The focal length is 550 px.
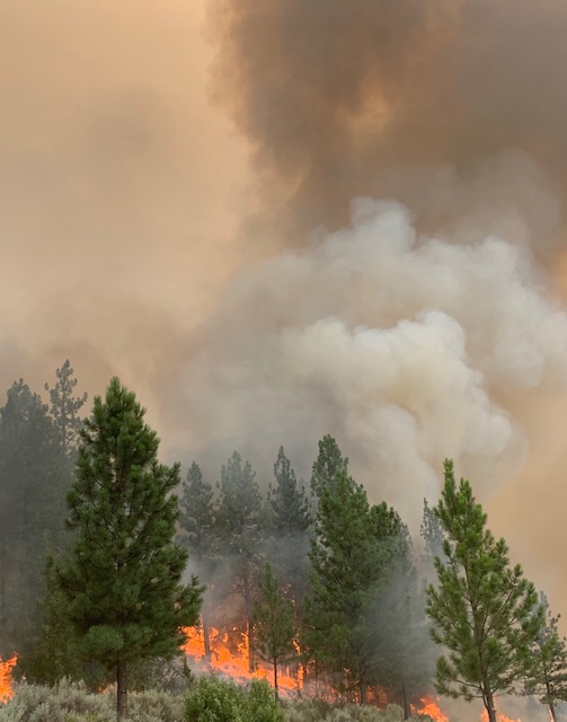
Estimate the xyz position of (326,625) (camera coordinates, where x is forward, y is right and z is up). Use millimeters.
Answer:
(28219, 2192, -13529)

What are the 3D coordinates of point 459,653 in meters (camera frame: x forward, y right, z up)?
(19.94, 6.36, -10.58)

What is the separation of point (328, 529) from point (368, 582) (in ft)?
10.8

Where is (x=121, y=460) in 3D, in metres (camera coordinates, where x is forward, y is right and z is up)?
(19.91, -5.86, -3.60)

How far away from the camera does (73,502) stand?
19.4 meters

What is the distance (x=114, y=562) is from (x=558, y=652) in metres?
31.0

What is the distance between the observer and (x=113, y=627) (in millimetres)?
18344

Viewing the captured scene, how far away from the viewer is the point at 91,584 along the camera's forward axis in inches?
739

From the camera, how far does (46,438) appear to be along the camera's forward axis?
43406 millimetres

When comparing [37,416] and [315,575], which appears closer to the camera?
[315,575]

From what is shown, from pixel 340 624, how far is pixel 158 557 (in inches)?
505

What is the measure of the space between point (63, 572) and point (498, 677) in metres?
15.3

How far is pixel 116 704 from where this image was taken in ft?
63.5

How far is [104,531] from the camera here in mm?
18766

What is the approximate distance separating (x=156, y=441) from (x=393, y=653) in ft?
57.6

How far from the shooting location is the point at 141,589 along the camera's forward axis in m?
19.1

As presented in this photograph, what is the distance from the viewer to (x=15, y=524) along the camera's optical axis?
136ft

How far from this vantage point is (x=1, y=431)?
1665 inches

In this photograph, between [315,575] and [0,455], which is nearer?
[315,575]

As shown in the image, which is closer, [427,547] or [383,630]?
[383,630]

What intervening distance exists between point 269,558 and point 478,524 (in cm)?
3687

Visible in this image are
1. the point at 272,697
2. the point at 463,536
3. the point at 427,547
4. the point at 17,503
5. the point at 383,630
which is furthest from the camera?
the point at 427,547

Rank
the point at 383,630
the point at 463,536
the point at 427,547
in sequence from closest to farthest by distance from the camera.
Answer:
1. the point at 463,536
2. the point at 383,630
3. the point at 427,547
